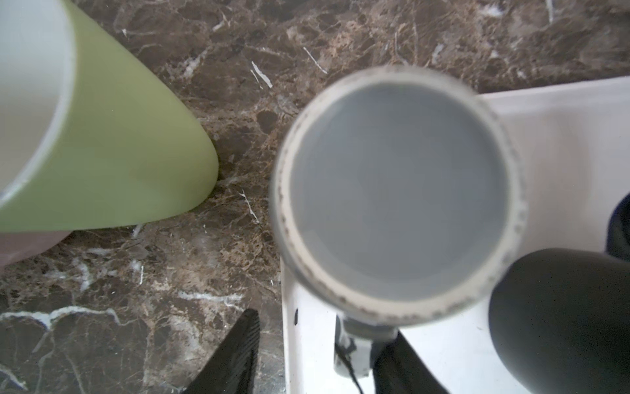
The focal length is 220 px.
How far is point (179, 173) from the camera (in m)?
0.11
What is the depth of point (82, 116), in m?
0.07
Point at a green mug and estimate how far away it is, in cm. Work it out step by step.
Pixel: (119, 153)
Edges: (109, 34), (109, 227)
Size in the image = 227 - 34 = 193 px
Real size ≈ 7.4 cm
Depth = focal length × real size / size in the image = 220 × 7.4 / 193 = 8.4 cm
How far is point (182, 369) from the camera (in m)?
0.15
